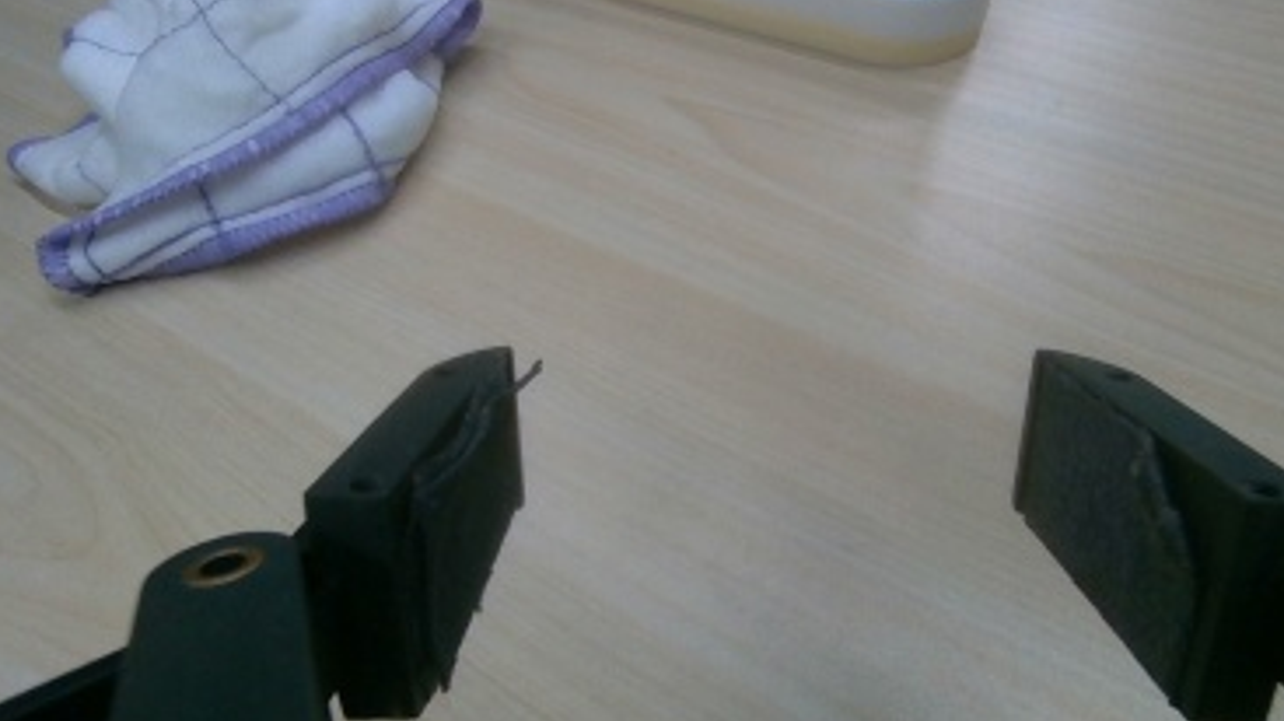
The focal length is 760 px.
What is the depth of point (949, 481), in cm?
16.5
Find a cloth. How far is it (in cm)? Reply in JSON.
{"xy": [260, 54], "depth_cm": 21.1}
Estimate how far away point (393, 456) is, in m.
0.070
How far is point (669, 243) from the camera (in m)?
0.214
